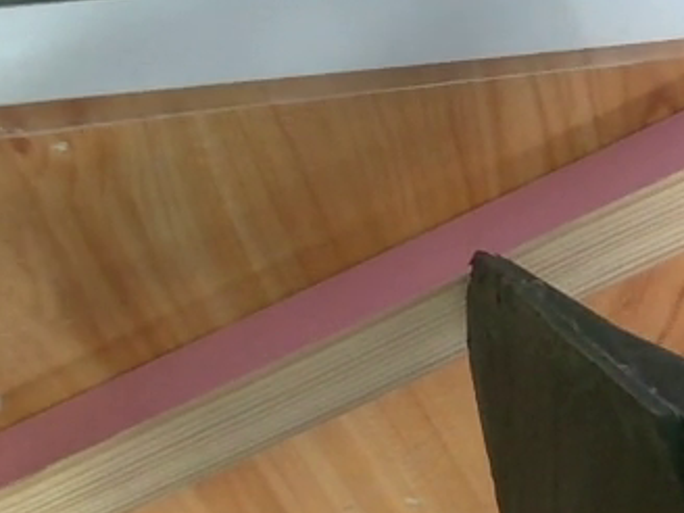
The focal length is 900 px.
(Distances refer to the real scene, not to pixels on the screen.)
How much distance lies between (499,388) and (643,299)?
0.072 m

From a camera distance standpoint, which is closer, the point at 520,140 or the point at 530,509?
the point at 530,509

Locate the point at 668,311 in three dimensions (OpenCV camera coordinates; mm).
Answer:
(66, 11, 195)

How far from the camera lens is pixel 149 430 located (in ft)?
0.497

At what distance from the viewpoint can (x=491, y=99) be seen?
0.168 meters

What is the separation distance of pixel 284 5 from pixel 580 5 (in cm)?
5.4

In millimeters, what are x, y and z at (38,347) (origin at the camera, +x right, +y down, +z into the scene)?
(-57, 17, 163)

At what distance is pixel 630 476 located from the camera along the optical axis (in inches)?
3.59

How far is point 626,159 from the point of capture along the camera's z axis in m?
0.170

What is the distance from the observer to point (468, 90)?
0.544 ft

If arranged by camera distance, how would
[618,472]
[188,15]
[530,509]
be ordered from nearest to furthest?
[618,472] < [530,509] < [188,15]

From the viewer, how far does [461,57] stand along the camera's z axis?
160mm

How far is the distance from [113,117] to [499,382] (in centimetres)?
7.6

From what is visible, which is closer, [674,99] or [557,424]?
[557,424]

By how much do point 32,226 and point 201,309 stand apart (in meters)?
0.035

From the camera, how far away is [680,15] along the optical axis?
0.553 ft

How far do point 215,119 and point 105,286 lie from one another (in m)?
0.037

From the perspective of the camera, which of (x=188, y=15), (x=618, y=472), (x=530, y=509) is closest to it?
(x=618, y=472)

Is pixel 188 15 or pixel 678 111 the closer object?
pixel 188 15

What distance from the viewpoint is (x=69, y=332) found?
0.536ft

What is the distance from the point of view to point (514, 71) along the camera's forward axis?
0.167 m

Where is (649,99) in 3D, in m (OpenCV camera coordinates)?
(0.058, -0.030, 0.176)

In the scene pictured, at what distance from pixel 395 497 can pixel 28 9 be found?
123mm
